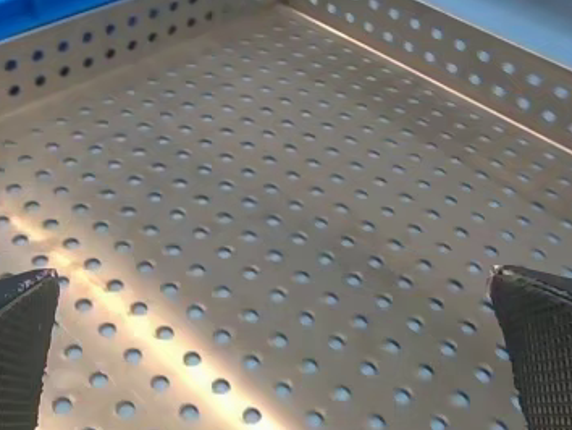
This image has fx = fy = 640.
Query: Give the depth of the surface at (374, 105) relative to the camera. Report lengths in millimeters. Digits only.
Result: 391
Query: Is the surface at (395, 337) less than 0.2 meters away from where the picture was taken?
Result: no
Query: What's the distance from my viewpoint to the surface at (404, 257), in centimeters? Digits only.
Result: 30.3
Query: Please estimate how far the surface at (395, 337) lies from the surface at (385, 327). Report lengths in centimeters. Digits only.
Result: 0.6
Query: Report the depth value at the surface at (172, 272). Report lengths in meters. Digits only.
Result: 0.274
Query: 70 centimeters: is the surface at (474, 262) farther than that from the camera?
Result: no
